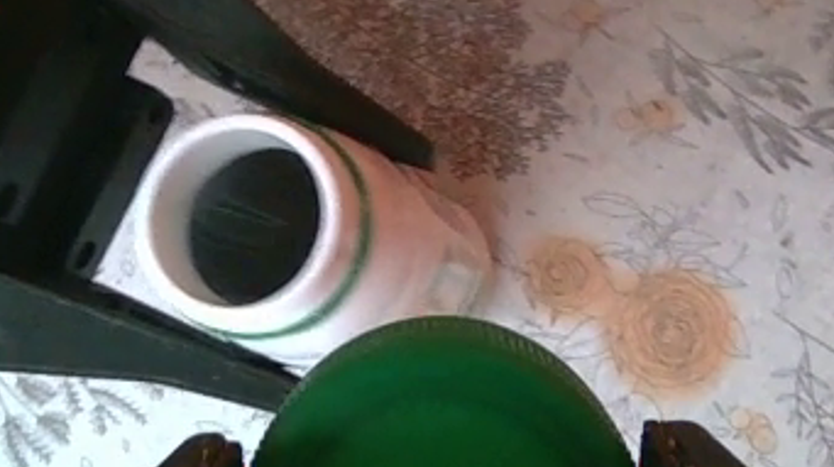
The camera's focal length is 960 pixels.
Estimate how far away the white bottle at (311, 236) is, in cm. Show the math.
True span: about 4.1 cm
Edges: (263, 354), (351, 142)
Span in pixels = sqrt((351 - 263)^2 + (354 - 142)^2) = 230 px
Distance = focal length * true span / span in pixels = 960 * 4.1 / 230 = 17.1 cm
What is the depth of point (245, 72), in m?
0.196
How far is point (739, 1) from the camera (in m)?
0.352
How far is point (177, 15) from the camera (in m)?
0.193
